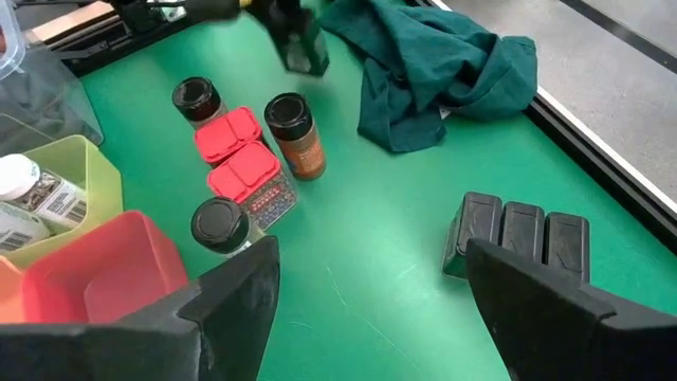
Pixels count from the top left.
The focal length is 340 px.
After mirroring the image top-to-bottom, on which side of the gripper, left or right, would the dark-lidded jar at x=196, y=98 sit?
left
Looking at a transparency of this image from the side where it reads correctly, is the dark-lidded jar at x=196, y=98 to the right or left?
left
